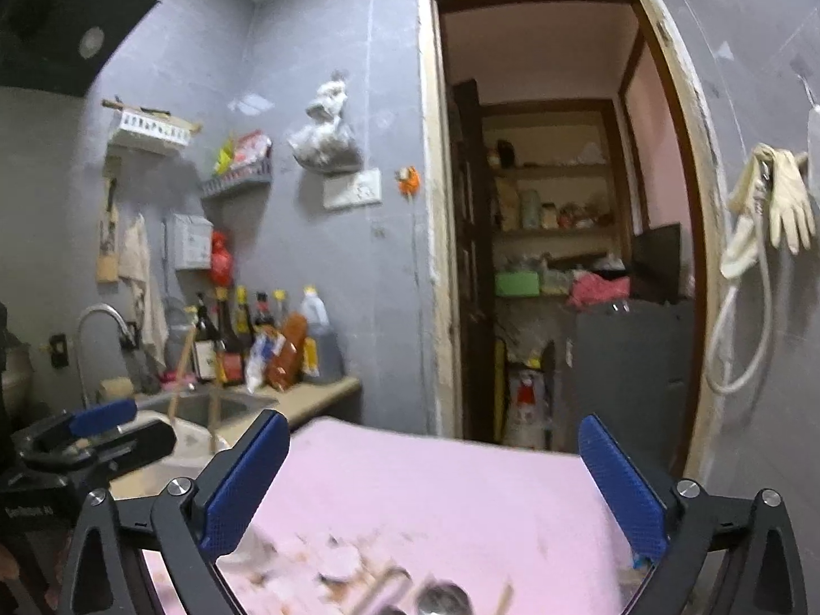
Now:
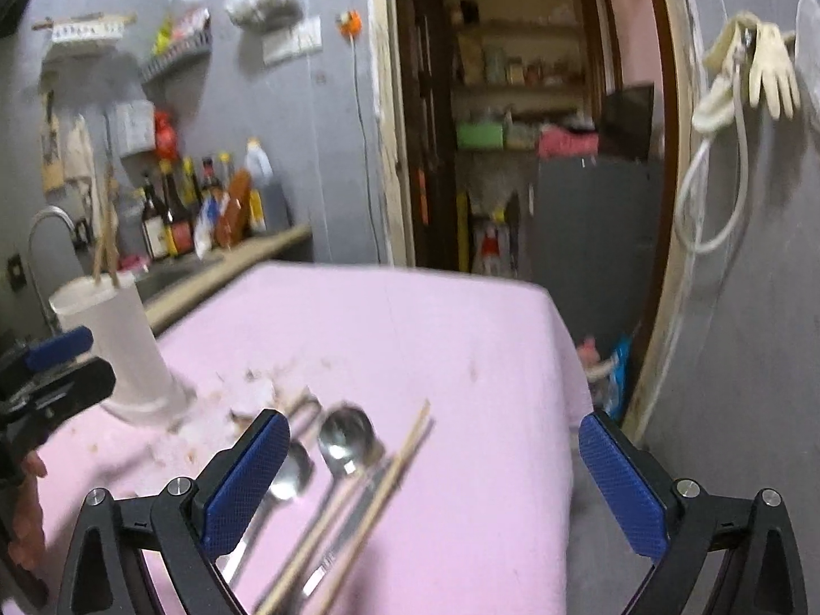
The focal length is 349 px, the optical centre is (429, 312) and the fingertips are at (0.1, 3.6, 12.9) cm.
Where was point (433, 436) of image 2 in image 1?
[515, 603]
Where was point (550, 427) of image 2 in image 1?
[608, 589]
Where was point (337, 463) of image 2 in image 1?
out of view
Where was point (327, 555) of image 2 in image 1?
out of view
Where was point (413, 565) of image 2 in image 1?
out of view
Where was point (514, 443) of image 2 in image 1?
[582, 605]
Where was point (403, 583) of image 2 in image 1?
out of view
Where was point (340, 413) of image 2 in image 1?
[438, 589]
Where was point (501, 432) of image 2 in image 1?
[571, 597]
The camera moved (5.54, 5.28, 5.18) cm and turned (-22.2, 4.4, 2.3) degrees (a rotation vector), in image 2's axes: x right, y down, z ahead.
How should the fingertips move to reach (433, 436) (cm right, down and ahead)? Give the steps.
In image 1: (515, 603)
Lens distortion: too large to triangulate
Estimated depth: about 22.9 cm
Right of the camera: about 0.3 cm
Down from the camera: about 8.5 cm
Offset = (right, down, depth) - fingertips = (0.3, 8.5, 22.9) - (0.1, 3.6, 12.9) = (0.2, 4.9, 10.0) cm
Between the fingers? no
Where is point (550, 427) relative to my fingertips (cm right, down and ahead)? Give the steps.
In image 1: (608, 589)
Lens distortion: too large to triangulate
Estimated depth: about 22.7 cm
Right of the camera: about 8.6 cm
Down from the camera: about 8.1 cm
Offset = (right, down, depth) - fingertips = (8.6, 8.1, 22.7) - (0.1, 3.6, 12.9) = (8.5, 4.5, 9.8) cm
Between the fingers? no
